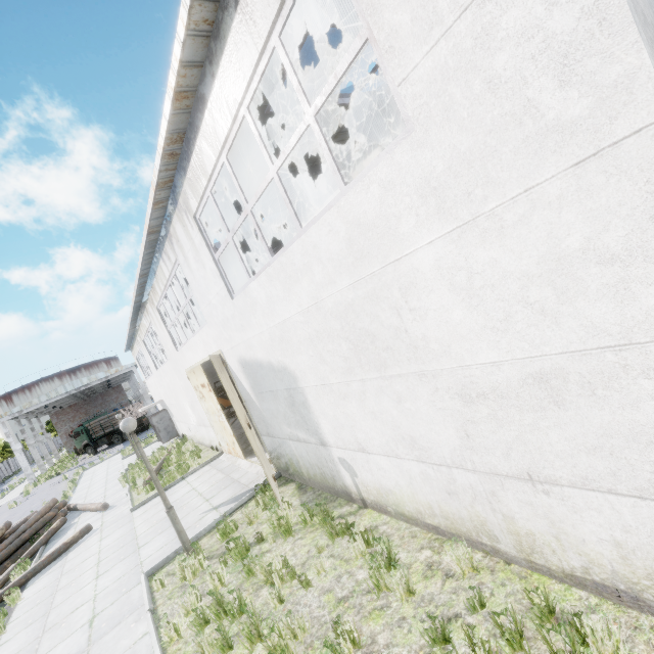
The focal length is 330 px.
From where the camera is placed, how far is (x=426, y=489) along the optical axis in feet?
15.5

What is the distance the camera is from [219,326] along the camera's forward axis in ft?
29.0

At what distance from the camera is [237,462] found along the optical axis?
40.4 ft

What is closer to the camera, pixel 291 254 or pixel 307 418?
pixel 291 254

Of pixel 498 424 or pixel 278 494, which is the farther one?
pixel 278 494

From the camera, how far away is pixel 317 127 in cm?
388

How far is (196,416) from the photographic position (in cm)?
1616

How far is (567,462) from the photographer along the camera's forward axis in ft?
9.95

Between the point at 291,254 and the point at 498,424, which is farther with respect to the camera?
the point at 291,254

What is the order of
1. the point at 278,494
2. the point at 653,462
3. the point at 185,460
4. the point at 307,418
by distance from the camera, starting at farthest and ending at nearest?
the point at 185,460
the point at 278,494
the point at 307,418
the point at 653,462

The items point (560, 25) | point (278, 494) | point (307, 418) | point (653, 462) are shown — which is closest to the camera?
point (560, 25)

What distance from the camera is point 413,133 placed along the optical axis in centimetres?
299

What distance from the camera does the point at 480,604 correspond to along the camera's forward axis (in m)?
3.65

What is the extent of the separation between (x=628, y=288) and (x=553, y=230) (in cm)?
63

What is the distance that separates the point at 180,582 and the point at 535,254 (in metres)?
8.43

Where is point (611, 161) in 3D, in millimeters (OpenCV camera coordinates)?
(1826, -1059, 2098)

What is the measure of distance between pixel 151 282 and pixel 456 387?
12.7 metres

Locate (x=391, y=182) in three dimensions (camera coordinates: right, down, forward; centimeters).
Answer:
(66, -147, 333)

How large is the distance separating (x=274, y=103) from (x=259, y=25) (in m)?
3.37

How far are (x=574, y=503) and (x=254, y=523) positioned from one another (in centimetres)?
665

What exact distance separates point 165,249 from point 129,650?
9.12 m

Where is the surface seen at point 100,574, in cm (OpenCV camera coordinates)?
(-589, 645, 851)

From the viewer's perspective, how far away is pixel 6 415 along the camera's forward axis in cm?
3466
